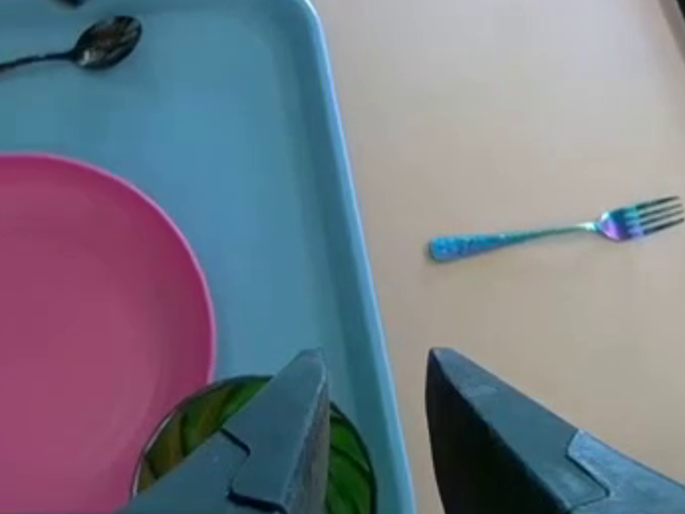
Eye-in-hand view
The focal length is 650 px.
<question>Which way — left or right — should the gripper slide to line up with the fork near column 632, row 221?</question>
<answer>right</answer>
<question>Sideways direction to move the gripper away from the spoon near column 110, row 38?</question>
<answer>right</answer>
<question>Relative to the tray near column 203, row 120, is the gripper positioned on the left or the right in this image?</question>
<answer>right</answer>
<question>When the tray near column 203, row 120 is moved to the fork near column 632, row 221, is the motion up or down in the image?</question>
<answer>down</answer>
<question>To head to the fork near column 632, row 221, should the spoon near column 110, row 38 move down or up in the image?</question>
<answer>down</answer>
